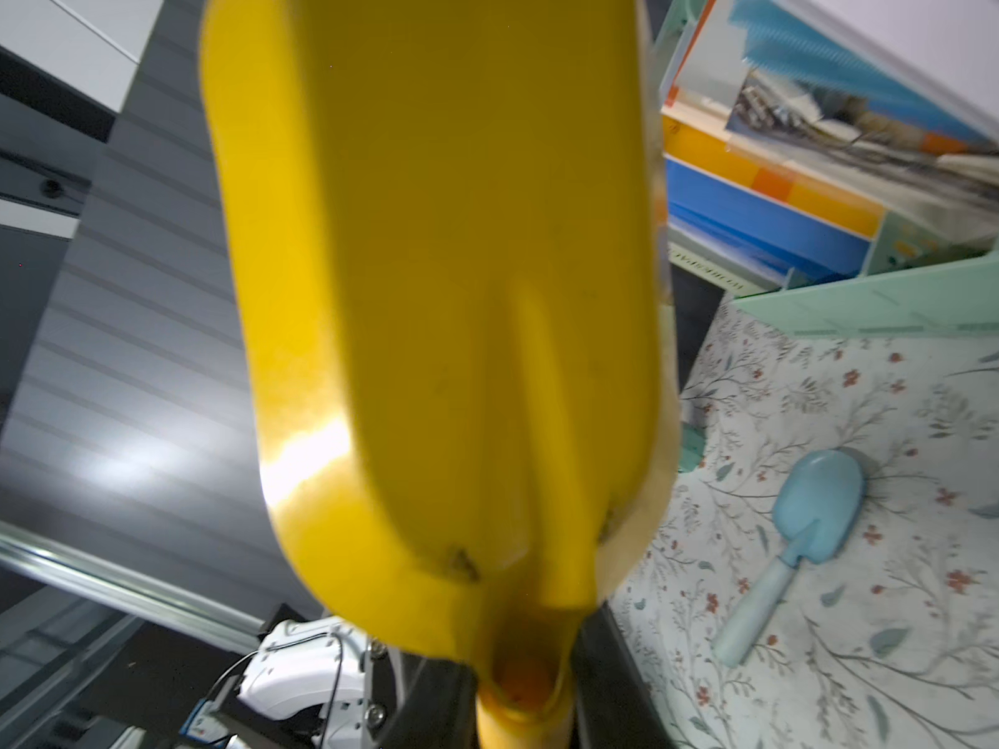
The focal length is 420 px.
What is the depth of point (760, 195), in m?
0.355
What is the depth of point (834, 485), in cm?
34.9
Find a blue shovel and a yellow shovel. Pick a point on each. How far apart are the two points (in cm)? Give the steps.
Blue shovel: at (816, 505), depth ≈ 35.5 cm
Yellow shovel: at (437, 146), depth ≈ 5.6 cm
Gap in the image plane ≈ 29.0 cm
Depth gap = 35.5 - 5.6 = 29.9 cm
Straight-line distance = √(gap in the image plane² + depth gap²) = √(29.0² + 29.9²) = 41.7 cm
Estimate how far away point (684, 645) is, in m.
0.450
